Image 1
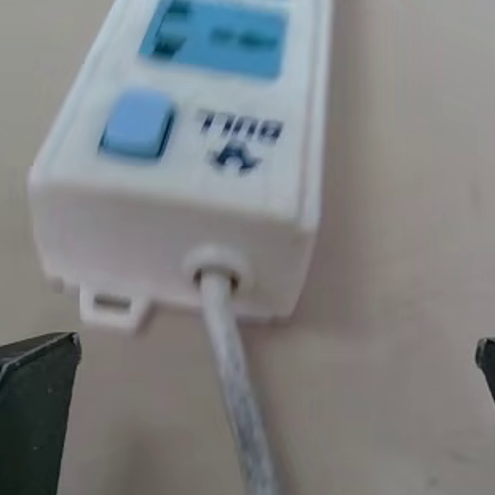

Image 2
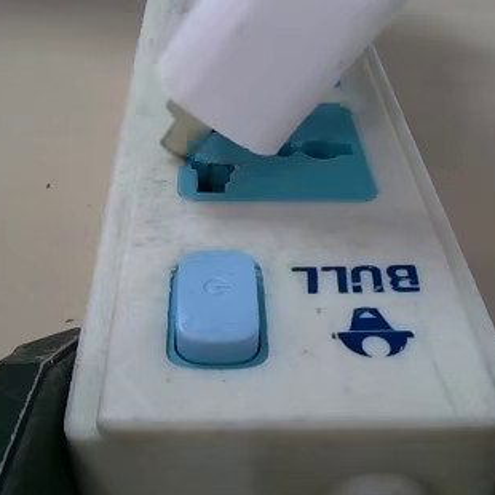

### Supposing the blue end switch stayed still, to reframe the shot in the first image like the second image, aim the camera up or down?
up

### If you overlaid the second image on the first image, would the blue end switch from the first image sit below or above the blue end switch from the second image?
above

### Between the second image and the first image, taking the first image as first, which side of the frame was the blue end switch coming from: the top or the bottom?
the top

